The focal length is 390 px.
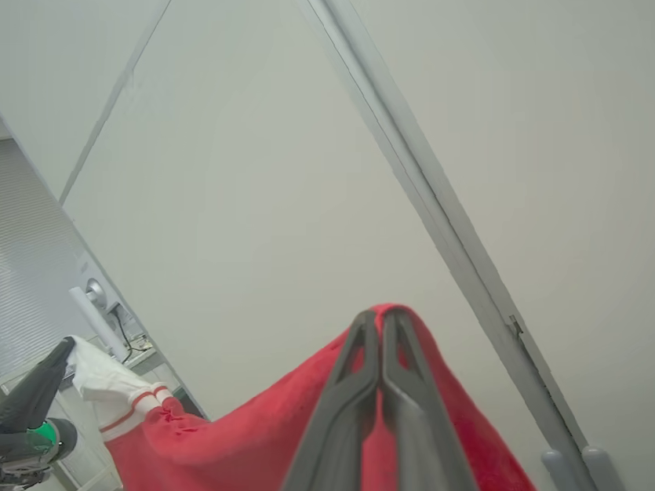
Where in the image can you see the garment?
[225,465]

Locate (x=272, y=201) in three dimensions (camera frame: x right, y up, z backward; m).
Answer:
(-0.105, 0.085, -0.783)

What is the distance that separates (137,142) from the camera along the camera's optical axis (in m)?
0.951

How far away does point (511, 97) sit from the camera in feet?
1.607

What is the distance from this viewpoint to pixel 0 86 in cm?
117.9

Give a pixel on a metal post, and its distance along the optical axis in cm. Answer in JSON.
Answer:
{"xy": [421, 182], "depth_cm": 59.8}

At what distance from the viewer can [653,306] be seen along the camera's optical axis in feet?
1.462

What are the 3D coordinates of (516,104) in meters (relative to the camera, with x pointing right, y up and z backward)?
(0.242, 0.181, -0.488)

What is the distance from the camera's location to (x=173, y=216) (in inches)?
38.07

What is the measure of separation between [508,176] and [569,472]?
1.651 ft

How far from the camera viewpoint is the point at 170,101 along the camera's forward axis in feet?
2.793

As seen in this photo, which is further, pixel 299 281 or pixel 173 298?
pixel 173 298

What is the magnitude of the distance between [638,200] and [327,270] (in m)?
0.509

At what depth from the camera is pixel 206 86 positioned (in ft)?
2.577

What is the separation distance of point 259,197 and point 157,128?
0.292m

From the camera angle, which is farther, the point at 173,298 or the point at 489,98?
the point at 173,298

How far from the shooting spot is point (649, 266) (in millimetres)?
438

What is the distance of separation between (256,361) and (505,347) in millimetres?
618

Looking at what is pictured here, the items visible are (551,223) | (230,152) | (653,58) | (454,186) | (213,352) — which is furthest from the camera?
(213,352)
